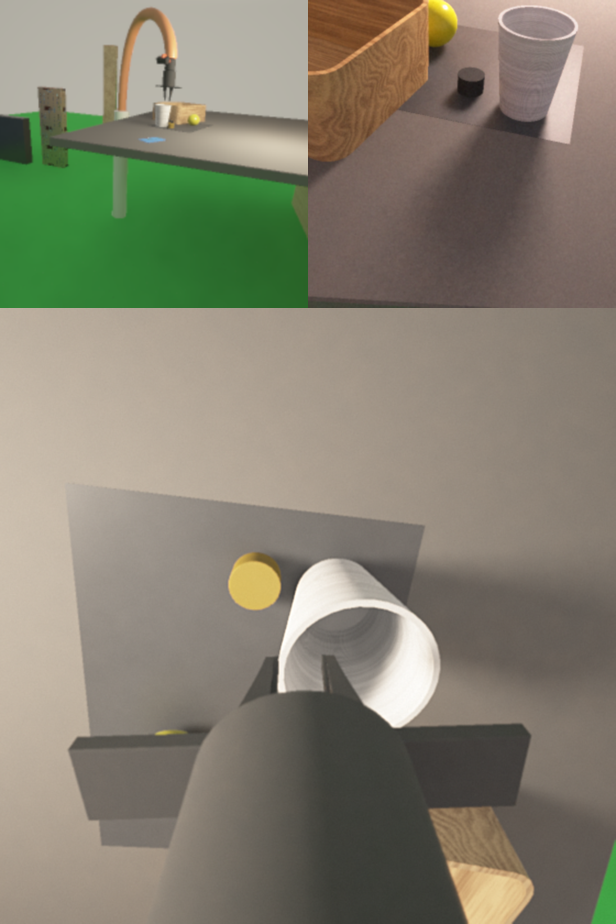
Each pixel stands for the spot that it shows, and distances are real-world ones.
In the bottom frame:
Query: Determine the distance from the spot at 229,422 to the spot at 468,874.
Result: About 0.371 metres
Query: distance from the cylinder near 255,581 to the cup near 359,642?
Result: About 0.076 metres
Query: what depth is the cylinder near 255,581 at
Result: About 0.256 metres
